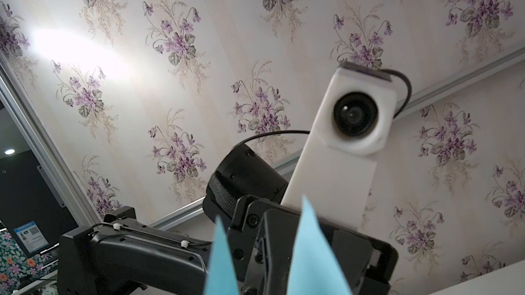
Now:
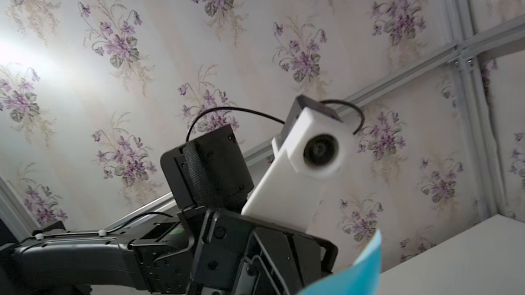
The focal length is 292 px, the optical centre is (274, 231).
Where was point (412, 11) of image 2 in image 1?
out of view
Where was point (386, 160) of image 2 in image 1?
[452, 166]
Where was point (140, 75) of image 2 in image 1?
[195, 72]
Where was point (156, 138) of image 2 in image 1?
[208, 135]
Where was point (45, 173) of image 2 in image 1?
[106, 166]
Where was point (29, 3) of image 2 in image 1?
[100, 4]
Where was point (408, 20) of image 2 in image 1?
[491, 6]
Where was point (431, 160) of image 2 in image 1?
[507, 168]
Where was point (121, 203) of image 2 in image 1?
[172, 198]
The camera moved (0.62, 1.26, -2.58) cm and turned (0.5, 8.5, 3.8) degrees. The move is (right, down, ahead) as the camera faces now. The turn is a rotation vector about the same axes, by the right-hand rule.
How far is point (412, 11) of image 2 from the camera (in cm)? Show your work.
In image 1: out of view, so can't triangulate
Depth by eye: about 62.2 cm
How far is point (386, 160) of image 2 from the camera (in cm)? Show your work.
In image 1: (452, 166)
Lens distortion: small
Corrected for the turn = (452, 166) rotated by (-0.5, -8.5, -3.8) degrees = (393, 164)
Disparity in x = 393 - 386 = 7 px, too small to triangulate
Depth by eye: about 71.1 cm
